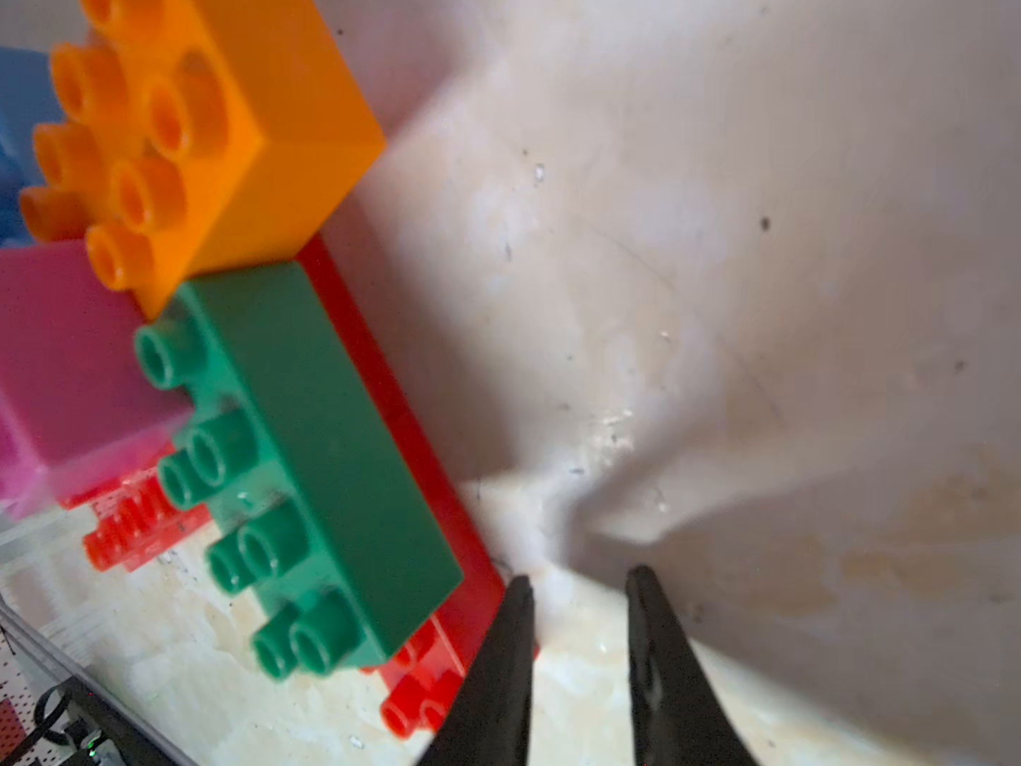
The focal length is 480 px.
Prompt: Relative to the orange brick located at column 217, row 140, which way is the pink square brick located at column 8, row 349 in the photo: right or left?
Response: Left

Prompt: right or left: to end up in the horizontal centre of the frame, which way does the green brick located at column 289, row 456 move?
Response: Right

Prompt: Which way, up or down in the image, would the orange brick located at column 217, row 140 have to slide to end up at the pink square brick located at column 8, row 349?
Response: Down

